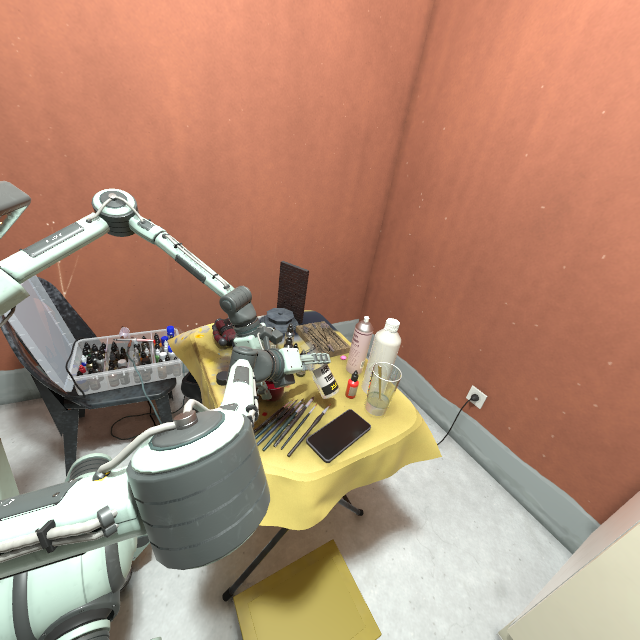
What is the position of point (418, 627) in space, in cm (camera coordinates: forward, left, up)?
(96.2, -31.3, -97.9)

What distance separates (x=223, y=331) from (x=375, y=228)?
4.240 feet

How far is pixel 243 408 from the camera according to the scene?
31.6 centimetres

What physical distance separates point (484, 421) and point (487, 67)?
5.106 ft

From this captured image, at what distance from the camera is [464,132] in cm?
136.4

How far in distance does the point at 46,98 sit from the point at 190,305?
0.925m

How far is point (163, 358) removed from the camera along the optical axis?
1228 mm

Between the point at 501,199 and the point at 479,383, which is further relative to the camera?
the point at 479,383

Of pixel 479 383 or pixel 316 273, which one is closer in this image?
pixel 479 383

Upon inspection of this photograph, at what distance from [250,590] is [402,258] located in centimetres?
162.5

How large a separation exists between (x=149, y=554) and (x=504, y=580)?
126.8 centimetres

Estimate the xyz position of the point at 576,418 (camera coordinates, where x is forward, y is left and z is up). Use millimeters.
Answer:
(1143, -970, -373)

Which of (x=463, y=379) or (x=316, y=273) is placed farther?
(x=316, y=273)

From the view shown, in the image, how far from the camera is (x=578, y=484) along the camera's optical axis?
1167 millimetres

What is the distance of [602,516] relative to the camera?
43.89 inches

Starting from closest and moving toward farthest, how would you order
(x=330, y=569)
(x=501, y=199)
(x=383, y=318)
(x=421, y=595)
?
(x=330, y=569)
(x=421, y=595)
(x=501, y=199)
(x=383, y=318)

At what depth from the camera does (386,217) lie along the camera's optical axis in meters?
1.857

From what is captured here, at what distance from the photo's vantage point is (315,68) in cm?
132.7

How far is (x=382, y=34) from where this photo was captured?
4.516ft

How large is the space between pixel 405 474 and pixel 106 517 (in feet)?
4.836

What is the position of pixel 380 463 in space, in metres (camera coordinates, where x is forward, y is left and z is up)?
(0.738, -0.148, -0.350)

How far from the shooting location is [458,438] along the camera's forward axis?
5.318 ft

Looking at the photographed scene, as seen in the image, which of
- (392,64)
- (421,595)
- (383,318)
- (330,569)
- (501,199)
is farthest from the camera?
(383,318)
